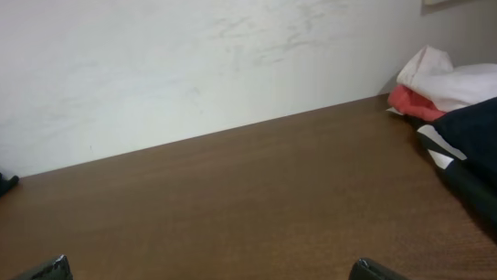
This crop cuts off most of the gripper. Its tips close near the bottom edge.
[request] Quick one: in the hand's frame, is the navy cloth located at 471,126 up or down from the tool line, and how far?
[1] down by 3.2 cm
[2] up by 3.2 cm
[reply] [1]
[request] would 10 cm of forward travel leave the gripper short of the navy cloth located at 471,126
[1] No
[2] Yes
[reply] [2]
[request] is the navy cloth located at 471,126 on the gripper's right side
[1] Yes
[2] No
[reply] [1]
